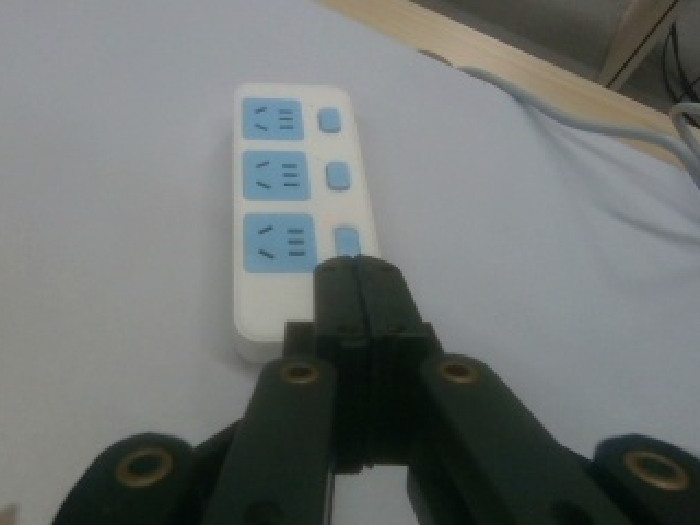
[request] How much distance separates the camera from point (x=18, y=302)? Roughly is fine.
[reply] 8 in.
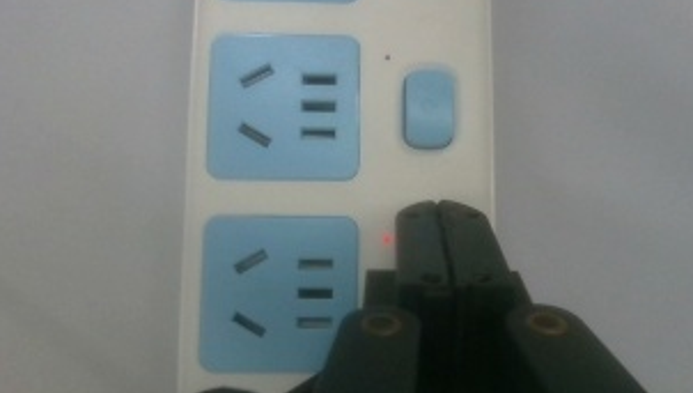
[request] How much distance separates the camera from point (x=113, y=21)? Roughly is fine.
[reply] 6 in.
